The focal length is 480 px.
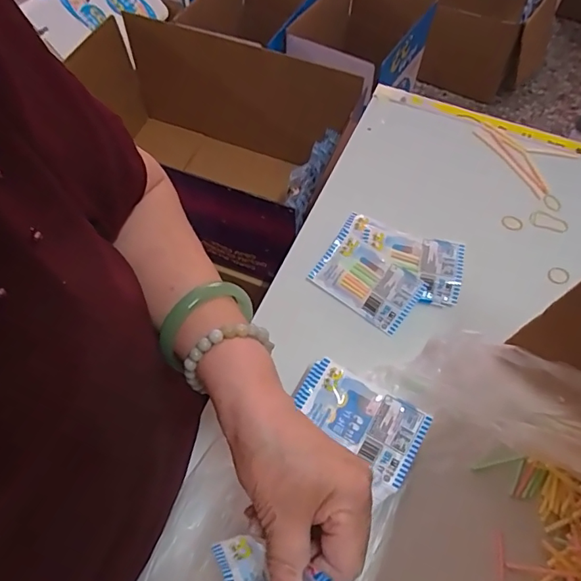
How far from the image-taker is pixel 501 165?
0.597m

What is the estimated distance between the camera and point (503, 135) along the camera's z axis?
2.041 feet

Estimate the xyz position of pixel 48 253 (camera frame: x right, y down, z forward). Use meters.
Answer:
(-0.120, -0.018, 0.240)

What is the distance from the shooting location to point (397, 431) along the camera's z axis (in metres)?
0.401

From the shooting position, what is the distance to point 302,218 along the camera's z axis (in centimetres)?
74.1

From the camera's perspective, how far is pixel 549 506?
1.291 feet

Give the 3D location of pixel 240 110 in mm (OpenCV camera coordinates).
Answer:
(-89, -319, 861)

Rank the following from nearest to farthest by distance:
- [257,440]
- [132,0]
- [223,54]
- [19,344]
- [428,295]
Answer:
[19,344] < [257,440] < [428,295] < [223,54] < [132,0]

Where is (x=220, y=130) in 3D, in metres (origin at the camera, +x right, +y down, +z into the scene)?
(-0.131, -0.301, 0.911)

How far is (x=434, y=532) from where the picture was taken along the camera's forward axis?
1.287 ft

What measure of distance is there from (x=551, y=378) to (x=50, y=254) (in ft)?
1.143

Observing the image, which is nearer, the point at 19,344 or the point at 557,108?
the point at 19,344

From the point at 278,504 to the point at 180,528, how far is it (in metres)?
0.142

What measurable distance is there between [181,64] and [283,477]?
0.770 metres

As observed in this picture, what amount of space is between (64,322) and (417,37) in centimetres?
124.2

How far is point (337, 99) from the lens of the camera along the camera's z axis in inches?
29.80

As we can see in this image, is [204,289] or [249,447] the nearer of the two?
[249,447]

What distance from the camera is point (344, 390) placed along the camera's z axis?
0.420 metres

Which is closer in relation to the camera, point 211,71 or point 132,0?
point 211,71

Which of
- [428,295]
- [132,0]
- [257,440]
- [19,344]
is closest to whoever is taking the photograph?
[19,344]

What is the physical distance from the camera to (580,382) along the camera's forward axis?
350 millimetres

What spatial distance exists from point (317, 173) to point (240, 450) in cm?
56.6

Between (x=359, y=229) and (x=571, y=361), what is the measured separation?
24.8 centimetres
